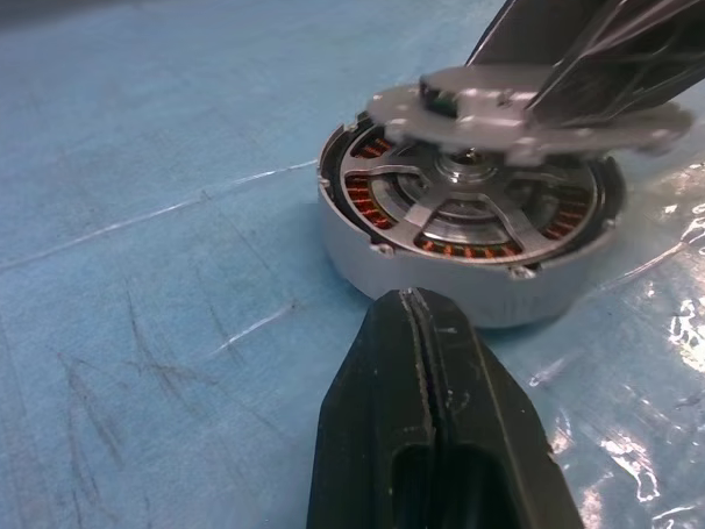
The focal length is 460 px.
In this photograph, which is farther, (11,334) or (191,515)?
(11,334)

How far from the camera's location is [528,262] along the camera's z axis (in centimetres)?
11.6

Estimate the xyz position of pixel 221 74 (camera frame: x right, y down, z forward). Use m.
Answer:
(-0.078, -0.113, 0.271)

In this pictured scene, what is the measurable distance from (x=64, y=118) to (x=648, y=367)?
28.3 cm

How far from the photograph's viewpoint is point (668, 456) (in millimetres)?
118

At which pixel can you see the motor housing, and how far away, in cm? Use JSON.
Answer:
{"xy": [470, 230], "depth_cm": 12.5}

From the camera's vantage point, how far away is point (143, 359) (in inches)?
5.27

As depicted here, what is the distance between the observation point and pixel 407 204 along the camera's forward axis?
0.438ft

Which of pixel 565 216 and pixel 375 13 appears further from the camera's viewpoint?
pixel 375 13

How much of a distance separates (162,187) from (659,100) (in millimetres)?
176

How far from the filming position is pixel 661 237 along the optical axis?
6.89 inches

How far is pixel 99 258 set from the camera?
16.3 cm

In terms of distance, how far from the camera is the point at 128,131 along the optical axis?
225 mm

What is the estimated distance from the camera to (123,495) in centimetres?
10.9

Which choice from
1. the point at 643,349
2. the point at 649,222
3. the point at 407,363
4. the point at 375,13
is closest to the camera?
the point at 407,363

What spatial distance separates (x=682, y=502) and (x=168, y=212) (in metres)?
0.187

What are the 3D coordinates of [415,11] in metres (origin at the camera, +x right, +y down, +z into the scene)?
(0.050, -0.200, 0.356)

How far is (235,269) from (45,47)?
0.272 meters

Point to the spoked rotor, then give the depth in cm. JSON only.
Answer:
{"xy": [448, 217], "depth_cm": 12.9}
